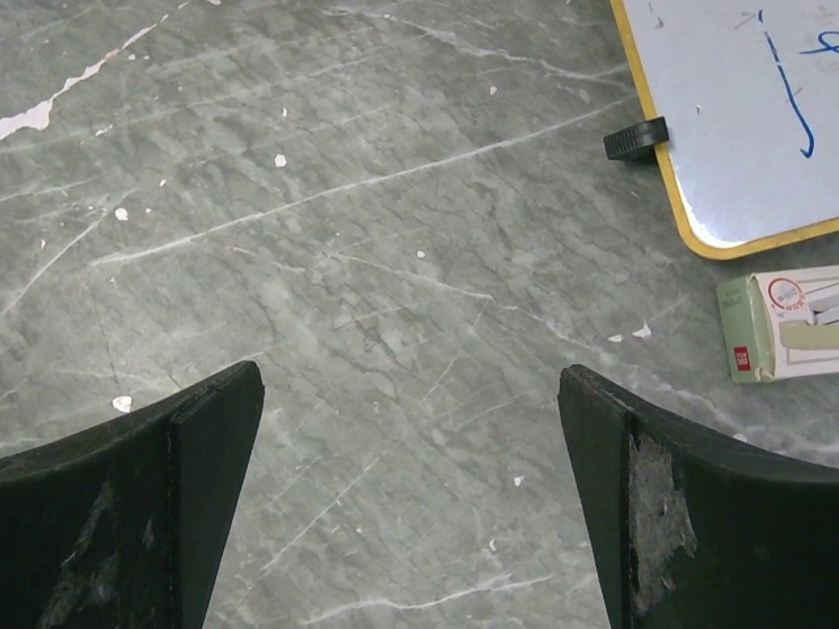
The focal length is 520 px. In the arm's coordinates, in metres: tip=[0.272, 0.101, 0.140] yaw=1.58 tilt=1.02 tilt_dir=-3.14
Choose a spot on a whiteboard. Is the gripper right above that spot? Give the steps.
Whiteboard: pixel (741, 72)
Going straight down, the gripper lands at: (422, 374)
Gap right in the image ≈ 0.159 m
Gap up in the image ≈ 0.149 m
Image right, in the arm's axes = (cos(yaw), sin(yaw)) = (cos(1.58), sin(1.58)) = (-0.009, 1.000)
Image up, in the arm's axes = (-sin(yaw), cos(yaw)) = (-1.000, -0.009)
Move = gap right × image right + gap up × image up = 0.159 × (-0.009, 1.000) + 0.149 × (-1.000, -0.009) = (-0.150, 0.158) m
Target = tip + move = (0.272, 0.101) + (-0.150, 0.158) = (0.122, 0.259) m
Distance to move = √((-0.150)² + 0.158²) = 0.218 m
Lined up (within 0.02 m)? 0.218 ≥ 0.02, so no
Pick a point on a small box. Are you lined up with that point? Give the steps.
Small box: pixel (779, 315)
Going straight down, the gripper lands at: (422, 374)
Gap right in the image ≈ 0.175 m
Gap up in the image ≈ 0.028 m
Image right, in the arm's axes = (cos(yaw), sin(yaw)) = (cos(1.58), sin(1.58)) = (-0.009, 1.000)
Image up, in the arm's axes = (-sin(yaw), cos(yaw)) = (-1.000, -0.009)
Move = gap right × image right + gap up × image up = 0.175 × (-0.009, 1.000) + 0.028 × (-1.000, -0.009) = (-0.030, 0.175) m
Target = tip + move = (0.272, 0.101) + (-0.030, 0.175) = (0.242, 0.276) m
Distance to move = √((-0.030)² + 0.175²) = 0.178 m
Lined up (within 0.02 m)? 0.178 ≥ 0.02, so no
